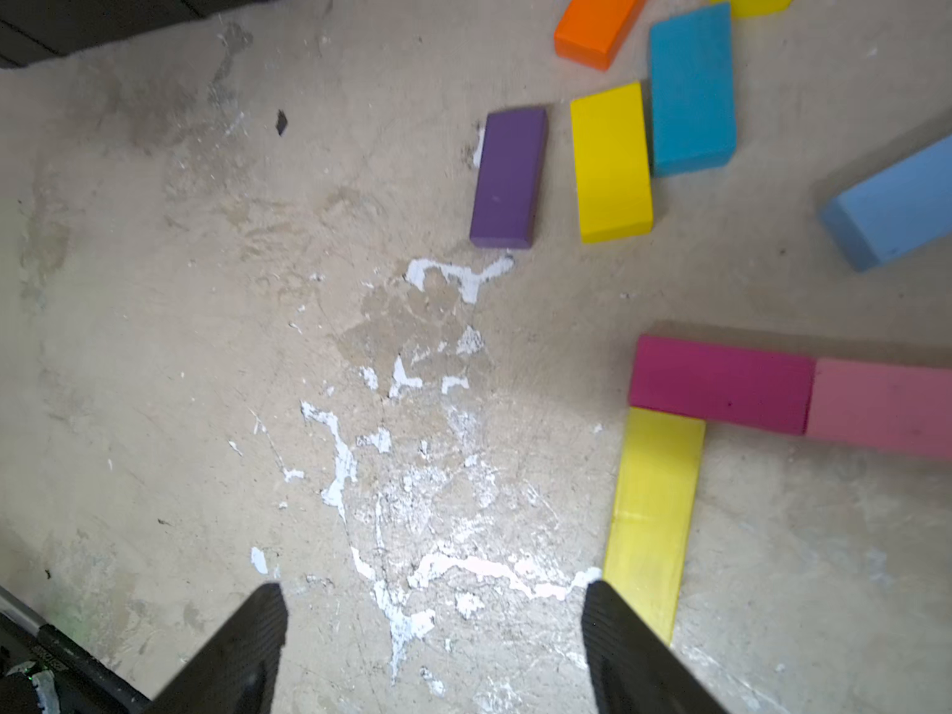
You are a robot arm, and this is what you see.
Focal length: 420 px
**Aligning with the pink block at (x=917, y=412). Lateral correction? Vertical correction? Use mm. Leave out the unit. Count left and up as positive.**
(-169, 11)

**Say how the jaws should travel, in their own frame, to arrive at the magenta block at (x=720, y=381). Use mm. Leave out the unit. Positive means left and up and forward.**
(-116, 9, 86)

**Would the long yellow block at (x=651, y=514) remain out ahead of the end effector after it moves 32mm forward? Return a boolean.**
true

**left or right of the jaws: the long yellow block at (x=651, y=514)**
right

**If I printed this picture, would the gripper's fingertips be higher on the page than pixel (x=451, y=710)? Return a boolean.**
true

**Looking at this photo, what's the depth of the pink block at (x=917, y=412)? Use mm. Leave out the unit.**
145

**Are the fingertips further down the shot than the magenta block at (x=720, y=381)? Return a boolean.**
true

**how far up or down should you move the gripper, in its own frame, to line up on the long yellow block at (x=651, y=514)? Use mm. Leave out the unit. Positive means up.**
-42

